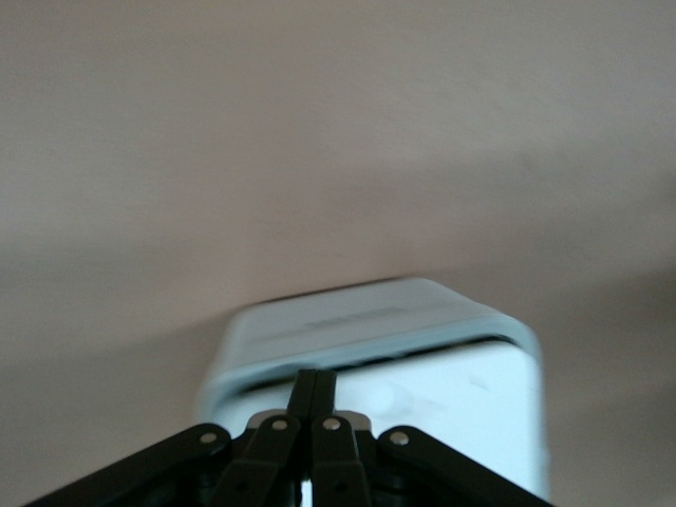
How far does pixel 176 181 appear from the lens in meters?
0.256

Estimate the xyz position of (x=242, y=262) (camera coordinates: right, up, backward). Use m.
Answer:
(-0.065, -0.003, -0.271)

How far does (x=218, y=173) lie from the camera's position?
0.850 ft

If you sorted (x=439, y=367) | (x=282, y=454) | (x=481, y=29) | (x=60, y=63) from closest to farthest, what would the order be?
(x=282, y=454) < (x=439, y=367) < (x=60, y=63) < (x=481, y=29)

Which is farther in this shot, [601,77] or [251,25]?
[601,77]

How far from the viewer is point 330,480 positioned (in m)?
0.088

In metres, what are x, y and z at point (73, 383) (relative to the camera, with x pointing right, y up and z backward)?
(-0.177, -0.083, -0.267)

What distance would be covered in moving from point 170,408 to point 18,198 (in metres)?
0.163

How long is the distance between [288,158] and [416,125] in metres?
0.088

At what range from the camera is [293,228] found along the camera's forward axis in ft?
0.892

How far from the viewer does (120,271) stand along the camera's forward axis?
26.0 cm

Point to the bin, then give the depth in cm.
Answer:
(454, 407), 16.8 cm

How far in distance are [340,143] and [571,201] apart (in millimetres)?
176

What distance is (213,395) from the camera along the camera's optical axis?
0.524 ft

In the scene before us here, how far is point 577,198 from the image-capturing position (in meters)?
0.299

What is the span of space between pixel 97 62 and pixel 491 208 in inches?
10.53

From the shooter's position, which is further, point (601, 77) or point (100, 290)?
point (601, 77)

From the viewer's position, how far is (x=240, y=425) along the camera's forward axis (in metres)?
0.157
